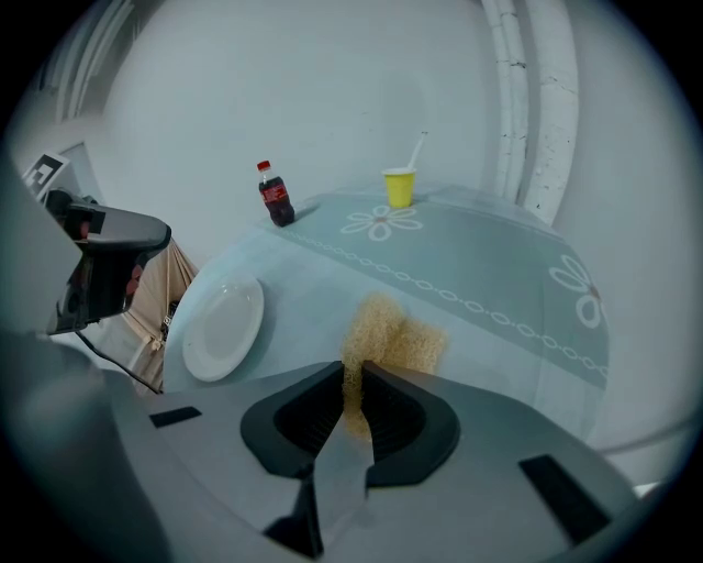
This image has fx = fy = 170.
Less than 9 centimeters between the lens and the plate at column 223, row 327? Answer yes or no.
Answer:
no
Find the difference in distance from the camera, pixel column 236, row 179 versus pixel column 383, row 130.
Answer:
That's about 21.8 centimeters.
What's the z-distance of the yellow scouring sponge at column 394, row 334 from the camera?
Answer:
Roughly 12.4 centimeters.
